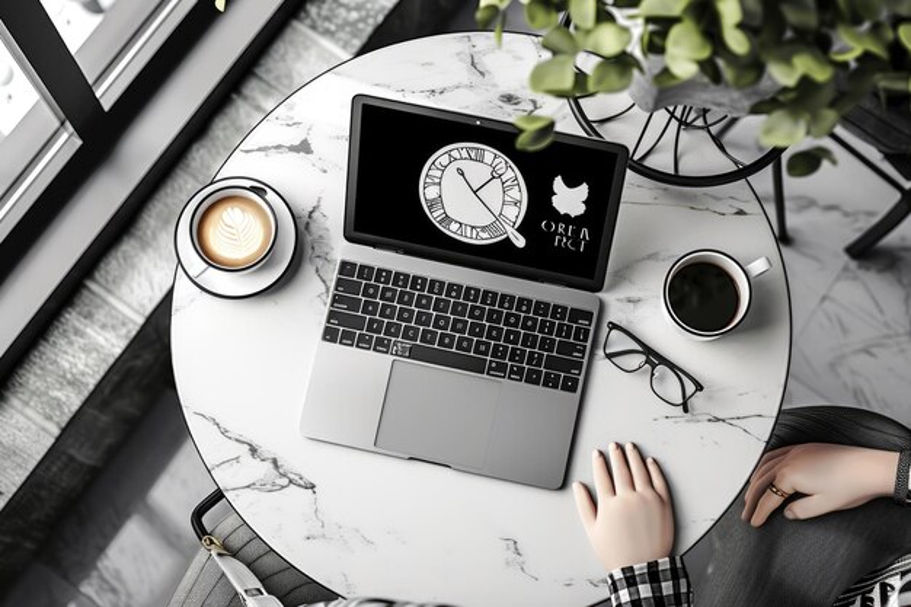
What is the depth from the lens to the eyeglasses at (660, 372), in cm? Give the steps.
Opposite edges: (606, 324), (703, 391)
True span across the line of sight ≈ 15.1 cm
Apparent span = √((703 - 606)² + (391 - 324)²) = 118 px
Focal length ≈ 850 px
Depth = focal length × true span / apparent span = 850 × 15.1 / 118 = 108.8 cm
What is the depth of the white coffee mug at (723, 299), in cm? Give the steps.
Opposite edges: (667, 271), (768, 270)
True span across the line of sight ≈ 12.5 cm
Apparent span = √((768 - 667)² + (271 - 270)²) = 101 px
Depth = focal length × true span / apparent span = 850 × 12.5 / 101 = 105.2 cm
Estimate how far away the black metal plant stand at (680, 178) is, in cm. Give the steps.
Opposite edges: (567, 100), (784, 200)
True span across the line of sight ≈ 31.6 cm
Apparent span = √((784 - 567)² + (200 - 100)²) = 239 px
Depth = focal length × true span / apparent span = 850 × 31.6 / 239 = 112.4 cm
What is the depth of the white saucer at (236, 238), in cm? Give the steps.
Opposite edges: (173, 238), (299, 238)
True span across the line of sight ≈ 16.0 cm
Apparent span = 299 - 173 = 126 px
Depth = focal length × true span / apparent span = 850 × 16.0 / 126 = 107.9 cm
